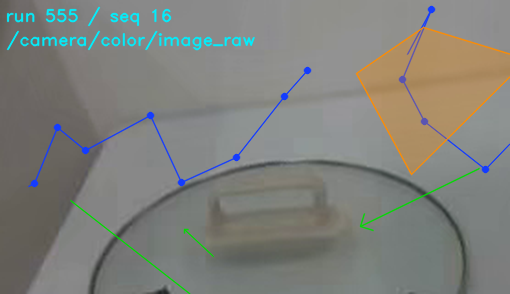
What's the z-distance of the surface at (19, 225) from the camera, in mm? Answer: About 806 mm.
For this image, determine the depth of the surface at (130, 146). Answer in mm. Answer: About 677 mm.
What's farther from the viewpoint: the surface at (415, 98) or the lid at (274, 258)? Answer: The surface at (415, 98).
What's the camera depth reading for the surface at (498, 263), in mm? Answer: About 422 mm.
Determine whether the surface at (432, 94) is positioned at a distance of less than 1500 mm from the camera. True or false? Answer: True.
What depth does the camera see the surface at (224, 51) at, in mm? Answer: About 699 mm.
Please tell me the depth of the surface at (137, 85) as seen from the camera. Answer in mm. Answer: About 719 mm.
